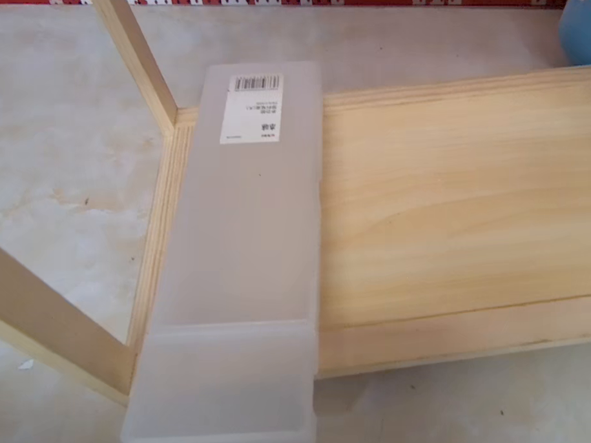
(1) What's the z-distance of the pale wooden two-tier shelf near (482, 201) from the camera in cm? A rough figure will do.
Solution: 24cm
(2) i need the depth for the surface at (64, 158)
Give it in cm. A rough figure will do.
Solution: 34cm
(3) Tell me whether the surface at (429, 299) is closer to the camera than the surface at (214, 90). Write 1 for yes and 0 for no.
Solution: 1
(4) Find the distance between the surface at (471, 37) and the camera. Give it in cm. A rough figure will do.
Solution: 36cm
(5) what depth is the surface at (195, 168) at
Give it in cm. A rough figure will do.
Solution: 24cm
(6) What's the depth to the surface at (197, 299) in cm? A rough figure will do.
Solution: 20cm
